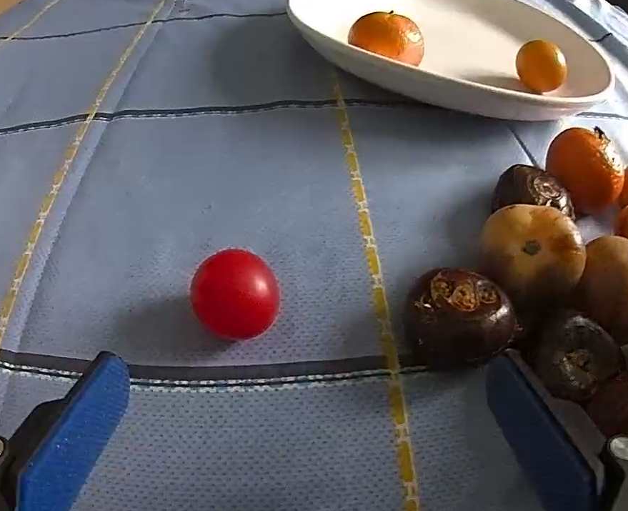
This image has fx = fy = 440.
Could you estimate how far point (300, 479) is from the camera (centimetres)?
12.4 cm
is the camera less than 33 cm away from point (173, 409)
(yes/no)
yes
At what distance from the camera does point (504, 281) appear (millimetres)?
155 mm
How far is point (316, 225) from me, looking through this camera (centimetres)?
19.2 cm
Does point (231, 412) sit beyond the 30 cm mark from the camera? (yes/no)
no
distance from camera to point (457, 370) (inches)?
5.9 in
